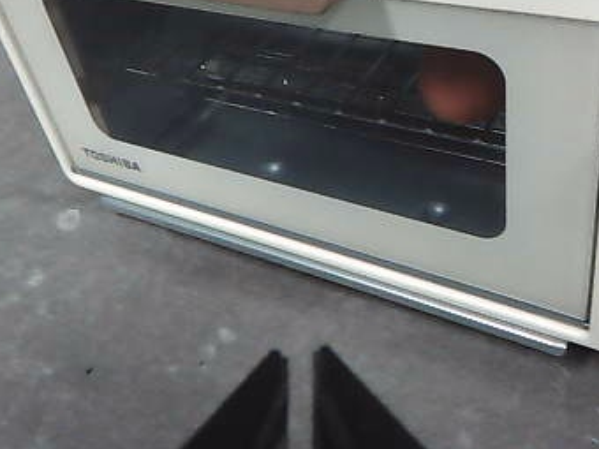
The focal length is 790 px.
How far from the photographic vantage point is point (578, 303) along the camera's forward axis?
1.039 ft

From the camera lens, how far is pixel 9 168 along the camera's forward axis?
0.524m

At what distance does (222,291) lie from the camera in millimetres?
415

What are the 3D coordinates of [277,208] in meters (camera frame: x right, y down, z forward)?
(-0.011, -0.008, 0.382)

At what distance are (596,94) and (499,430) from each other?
6.00 inches

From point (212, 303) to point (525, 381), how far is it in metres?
0.157

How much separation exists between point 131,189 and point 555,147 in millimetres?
250

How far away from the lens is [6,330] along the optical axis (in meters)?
0.418

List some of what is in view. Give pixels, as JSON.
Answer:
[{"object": "oven", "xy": [423, 62]}]

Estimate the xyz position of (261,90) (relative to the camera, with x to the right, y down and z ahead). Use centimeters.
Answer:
(-2.4, -8.4, 49.5)

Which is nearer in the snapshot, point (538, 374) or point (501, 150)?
point (501, 150)

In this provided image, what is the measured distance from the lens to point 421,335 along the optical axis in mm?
375

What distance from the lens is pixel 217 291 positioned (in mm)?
415

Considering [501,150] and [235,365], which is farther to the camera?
[235,365]

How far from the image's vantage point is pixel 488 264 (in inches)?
12.99

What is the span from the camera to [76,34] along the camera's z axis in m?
0.395

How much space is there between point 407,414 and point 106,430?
0.135 m
